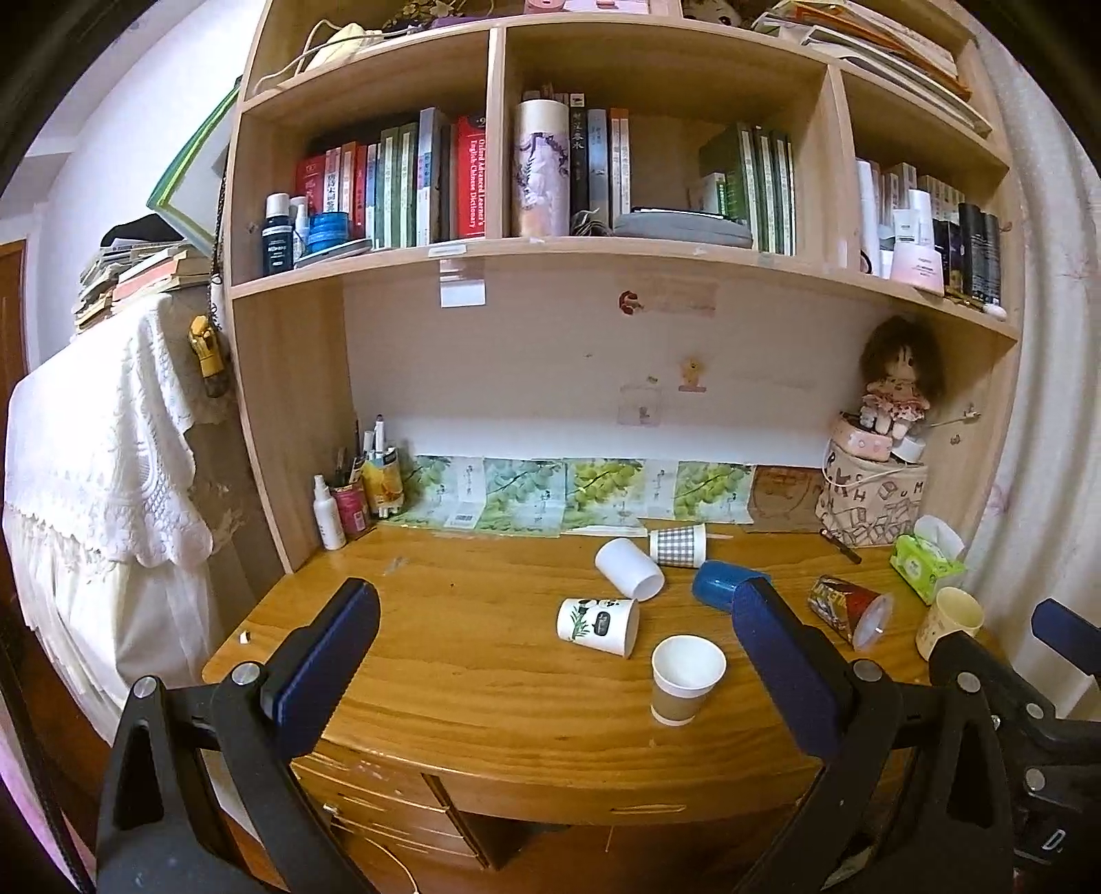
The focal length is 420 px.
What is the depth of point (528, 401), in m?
0.74
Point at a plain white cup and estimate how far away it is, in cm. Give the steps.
Position in the image: (632, 572)
Edges: (614, 586), (644, 554)
Span in the image = √((644 - 614)² + (586 - 554)²) = 44 px
Physical span ≈ 6.1 cm
Depth = focal length × physical span / span in the image = 420 × 6.1 / 44 = 58.2 cm
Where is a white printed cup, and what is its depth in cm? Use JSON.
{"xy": [605, 625], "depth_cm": 44.1}
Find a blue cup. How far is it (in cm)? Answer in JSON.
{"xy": [716, 578], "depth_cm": 51.6}
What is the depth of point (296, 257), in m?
0.47
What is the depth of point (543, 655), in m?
0.47
